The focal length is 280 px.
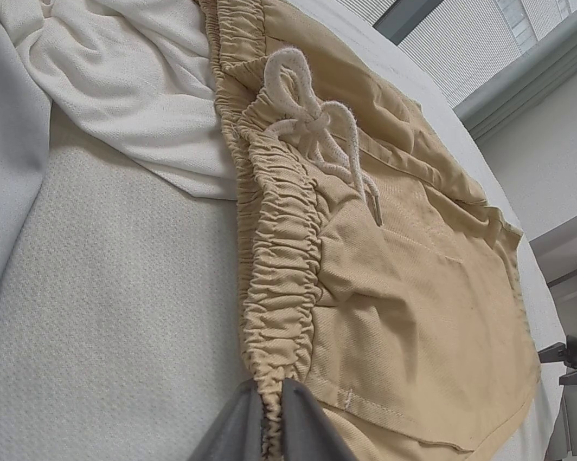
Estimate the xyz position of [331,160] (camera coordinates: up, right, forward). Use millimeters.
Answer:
(37, 23, 146)

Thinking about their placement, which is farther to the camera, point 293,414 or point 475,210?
point 475,210

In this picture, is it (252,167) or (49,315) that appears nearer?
(49,315)

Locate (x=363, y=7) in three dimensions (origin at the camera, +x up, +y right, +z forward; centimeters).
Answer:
(104.6, 37.0, 109.8)

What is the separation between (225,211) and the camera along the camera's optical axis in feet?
0.406

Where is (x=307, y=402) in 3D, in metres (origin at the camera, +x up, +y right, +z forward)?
(-0.048, 0.006, 0.070)

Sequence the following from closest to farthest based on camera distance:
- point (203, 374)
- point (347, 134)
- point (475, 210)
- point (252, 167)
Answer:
point (203, 374), point (252, 167), point (347, 134), point (475, 210)

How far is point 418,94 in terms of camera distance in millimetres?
613

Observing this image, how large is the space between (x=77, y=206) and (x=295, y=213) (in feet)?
0.266

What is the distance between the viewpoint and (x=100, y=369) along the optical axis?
0.066m

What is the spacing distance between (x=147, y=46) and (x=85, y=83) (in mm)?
42

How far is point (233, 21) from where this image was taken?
0.444 feet

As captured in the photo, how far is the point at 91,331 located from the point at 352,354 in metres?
0.092

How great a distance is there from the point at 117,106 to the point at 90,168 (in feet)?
0.098

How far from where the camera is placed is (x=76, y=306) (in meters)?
0.071

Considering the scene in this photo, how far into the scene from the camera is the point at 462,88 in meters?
1.428

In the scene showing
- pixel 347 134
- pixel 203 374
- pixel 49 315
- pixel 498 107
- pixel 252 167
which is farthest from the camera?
pixel 498 107

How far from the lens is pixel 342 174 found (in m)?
0.143

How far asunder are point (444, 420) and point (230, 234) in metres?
0.164

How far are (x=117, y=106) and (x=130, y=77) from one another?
1.8cm

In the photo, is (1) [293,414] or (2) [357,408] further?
(2) [357,408]

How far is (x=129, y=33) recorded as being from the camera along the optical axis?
0.354ft

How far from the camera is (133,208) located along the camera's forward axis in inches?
3.84
